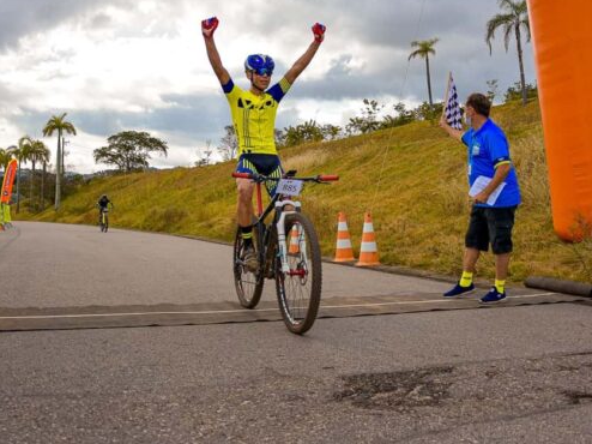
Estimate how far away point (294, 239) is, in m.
4.67
